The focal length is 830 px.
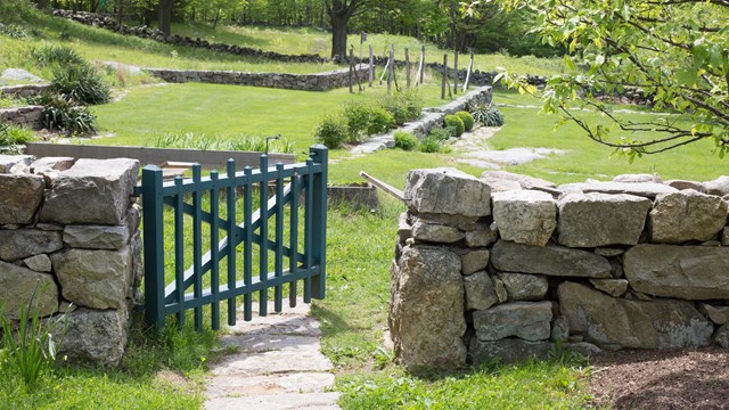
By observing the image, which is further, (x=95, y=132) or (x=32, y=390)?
(x=95, y=132)

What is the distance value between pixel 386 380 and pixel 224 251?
1.65 meters

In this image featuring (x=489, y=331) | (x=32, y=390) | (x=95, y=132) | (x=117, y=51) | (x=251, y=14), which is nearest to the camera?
(x=32, y=390)

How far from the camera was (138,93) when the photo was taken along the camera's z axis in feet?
73.1

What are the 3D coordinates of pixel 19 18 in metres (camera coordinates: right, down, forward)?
(-12.67, -6.85, 30.58)

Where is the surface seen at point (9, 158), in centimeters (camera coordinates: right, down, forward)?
(-225, -29, 527)

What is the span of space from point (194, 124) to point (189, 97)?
16.9ft

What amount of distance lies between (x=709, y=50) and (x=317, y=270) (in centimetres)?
413

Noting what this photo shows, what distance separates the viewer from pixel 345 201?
10195mm

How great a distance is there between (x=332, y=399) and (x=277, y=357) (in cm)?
100

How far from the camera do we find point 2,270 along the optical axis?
507 centimetres

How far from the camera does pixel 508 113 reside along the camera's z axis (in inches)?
1051

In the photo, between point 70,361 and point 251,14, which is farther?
point 251,14

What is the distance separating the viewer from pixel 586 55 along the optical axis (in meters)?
4.69

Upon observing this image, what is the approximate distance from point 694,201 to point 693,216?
10 centimetres

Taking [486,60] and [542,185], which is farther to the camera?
[486,60]

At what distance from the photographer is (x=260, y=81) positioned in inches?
1096

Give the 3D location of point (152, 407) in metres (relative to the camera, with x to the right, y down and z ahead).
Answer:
(-1.16, 1.10, 4.54)

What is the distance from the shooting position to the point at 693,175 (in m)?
15.5

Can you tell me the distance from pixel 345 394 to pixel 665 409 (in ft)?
5.97

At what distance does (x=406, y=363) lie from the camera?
5527mm

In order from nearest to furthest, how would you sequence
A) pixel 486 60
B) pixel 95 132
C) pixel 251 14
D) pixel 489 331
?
pixel 489 331 → pixel 95 132 → pixel 486 60 → pixel 251 14

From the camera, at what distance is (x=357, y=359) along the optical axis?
594cm
